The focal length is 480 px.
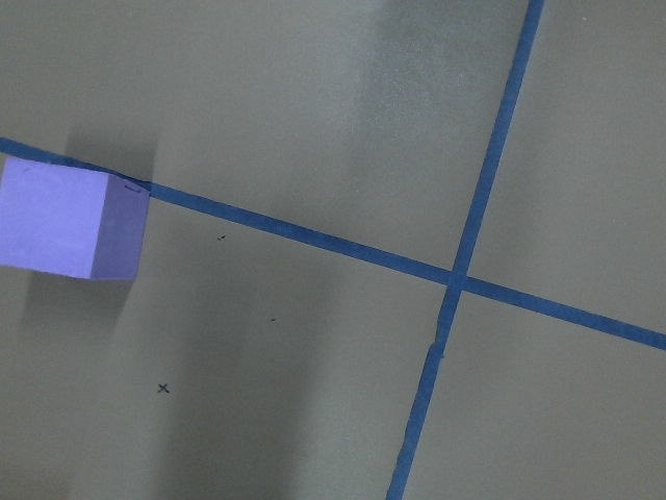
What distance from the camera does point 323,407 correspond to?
1.050ft

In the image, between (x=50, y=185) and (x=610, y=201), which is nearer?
(x=50, y=185)

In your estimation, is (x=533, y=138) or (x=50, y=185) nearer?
(x=50, y=185)

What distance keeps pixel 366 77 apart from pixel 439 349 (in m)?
0.192

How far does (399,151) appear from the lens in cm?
33.0

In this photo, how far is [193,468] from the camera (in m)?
0.318

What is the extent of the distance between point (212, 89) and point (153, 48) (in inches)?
2.00

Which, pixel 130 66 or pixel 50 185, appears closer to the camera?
pixel 50 185

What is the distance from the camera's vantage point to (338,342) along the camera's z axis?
323mm

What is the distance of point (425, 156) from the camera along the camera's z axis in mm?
330

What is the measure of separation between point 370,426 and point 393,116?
8.28 inches

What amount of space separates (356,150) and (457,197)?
76 mm

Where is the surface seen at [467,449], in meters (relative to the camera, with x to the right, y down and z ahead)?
(0.088, 0.133, 0.319)

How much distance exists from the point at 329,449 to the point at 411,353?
0.274ft

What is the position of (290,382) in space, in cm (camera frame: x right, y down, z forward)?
(-2.9, 9.0, 32.1)

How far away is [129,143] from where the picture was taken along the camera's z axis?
0.330 metres

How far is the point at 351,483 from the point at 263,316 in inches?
4.90

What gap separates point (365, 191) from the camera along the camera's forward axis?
32.9cm

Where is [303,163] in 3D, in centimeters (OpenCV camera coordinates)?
(-2.1, -5.8, 33.0)

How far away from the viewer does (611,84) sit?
33.3 cm

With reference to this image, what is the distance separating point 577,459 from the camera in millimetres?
319
